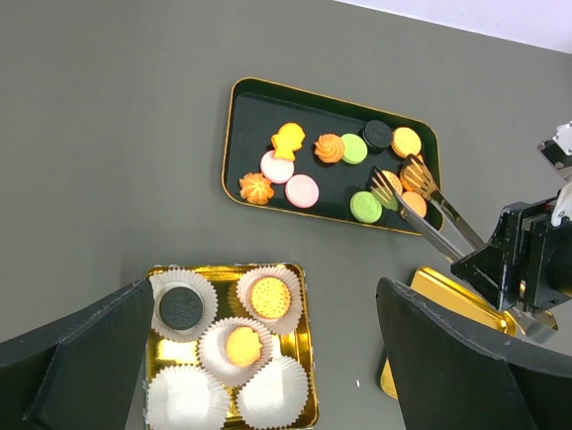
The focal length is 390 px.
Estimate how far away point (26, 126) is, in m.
0.435
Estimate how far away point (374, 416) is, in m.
0.456
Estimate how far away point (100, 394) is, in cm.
10.4
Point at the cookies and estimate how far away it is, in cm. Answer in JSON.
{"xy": [300, 190], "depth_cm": 49.7}
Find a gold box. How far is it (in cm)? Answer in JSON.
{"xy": [308, 347], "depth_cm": 41.4}
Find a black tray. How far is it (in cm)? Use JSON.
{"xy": [235, 129], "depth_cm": 50.8}
